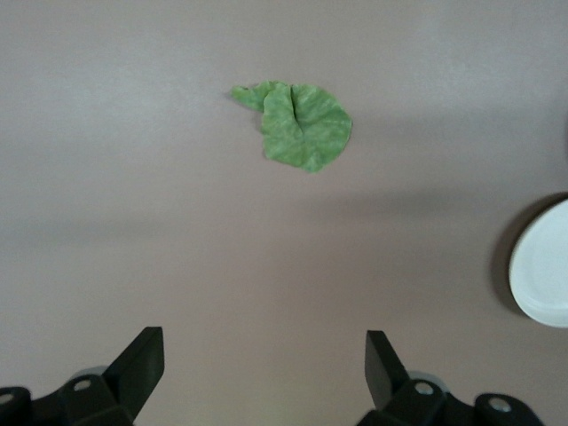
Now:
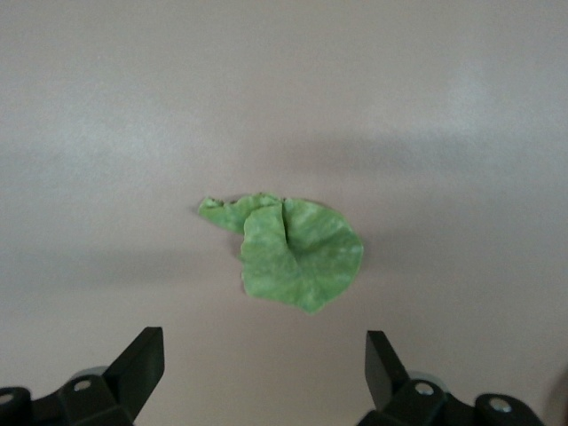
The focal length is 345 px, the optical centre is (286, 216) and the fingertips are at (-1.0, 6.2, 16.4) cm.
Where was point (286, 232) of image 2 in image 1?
[294, 109]
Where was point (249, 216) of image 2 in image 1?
[267, 95]
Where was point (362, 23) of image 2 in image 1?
out of view
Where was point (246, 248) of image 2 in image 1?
[265, 120]
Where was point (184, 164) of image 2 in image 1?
[219, 62]
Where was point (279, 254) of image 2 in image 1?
[288, 123]
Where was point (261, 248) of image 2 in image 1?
[276, 120]
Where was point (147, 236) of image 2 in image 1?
[194, 116]
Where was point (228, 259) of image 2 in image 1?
[253, 132]
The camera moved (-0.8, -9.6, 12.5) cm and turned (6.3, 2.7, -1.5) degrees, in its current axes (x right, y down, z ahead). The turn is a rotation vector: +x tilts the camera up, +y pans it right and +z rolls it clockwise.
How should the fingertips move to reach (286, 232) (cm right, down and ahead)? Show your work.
Same point in image 1: (294, 109)
Lens distortion: small
With the camera's turn undone = (294, 109) rotated by (-6.3, -2.7, 1.5) degrees = (280, 149)
Shift in y = 149 - 232 = -83 px
Pixels from centre = 149 - 216 = -67 px
Depth = (focal length * move down - pixels from centre * move ahead) / shift = (345 * (-9.6) - (-67) * 12.5) / (-83) = (-3312 - (-837.5)) / (-83) = -2474.5 / (-83) = 29.8 cm
Right of the camera = (x - centre x) * depth / focal length = (286 - 286) * 29.8 / 345 = 0.0 cm
Down from the camera = (y - centre y) * depth / focal length = (232 - 216) * 29.8 / 345 = 1.4 cm
Offset = (right, down, depth) - fingertips = (0.0, 1.4, 29.8) - (-1.0, 6.2, 16.4) = (1.0, -4.8, 13.4) cm
If I closed now, would that point be between the fingertips? no
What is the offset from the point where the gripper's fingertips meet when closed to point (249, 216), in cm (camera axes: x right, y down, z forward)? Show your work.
Same point in image 1: (267, 95)
Lens distortion: small
With the camera's turn undone = (267, 95) rotated by (-6.3, -2.7, 1.5) degrees = (254, 135)
Shift in y = 135 - 216 = -81 px
Pixels from centre = 135 - 216 = -81 px
Depth = (focal length * move down - pixels from centre * move ahead) / shift = (345 * (-9.6) - (-81) * 12.5) / (-81) = (-3312 - (-1012.5)) / (-81) = -2299.5 / (-81) = 28.4 cm
Right of the camera = (x - centre x) * depth / focal length = (249 - 286) * 28.4 / 345 = -3.0 cm
Down from the camera = (y - centre y) * depth / focal length = (216 - 216) * 28.4 / 345 = 0.0 cm
Offset = (right, down, depth) - fingertips = (-3.0, 0.0, 28.4) - (-1.0, 6.2, 16.4) = (-2.0, -6.2, 12.0) cm
If I closed now, would that point be between the fingertips? no
